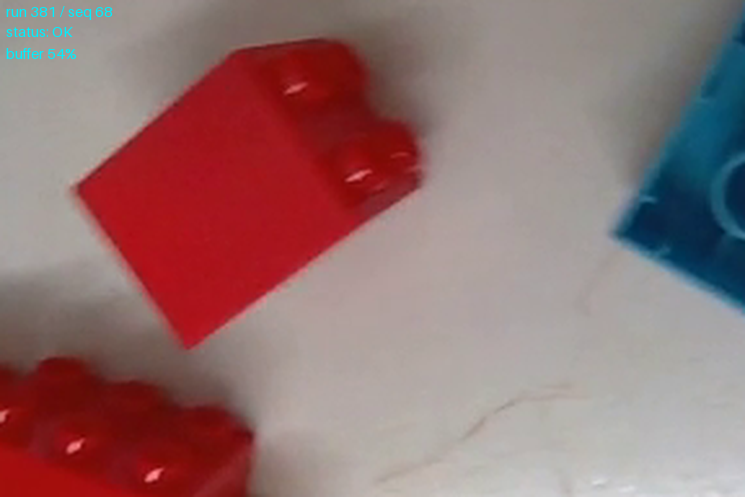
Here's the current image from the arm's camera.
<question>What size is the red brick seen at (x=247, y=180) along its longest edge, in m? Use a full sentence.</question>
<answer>In real life, the red brick seen at (x=247, y=180) is about 0.049 meters long.</answer>
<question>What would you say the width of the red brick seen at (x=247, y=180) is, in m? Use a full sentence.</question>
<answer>The real-world width of the red brick seen at (x=247, y=180) is close to 0.031 meters.</answer>
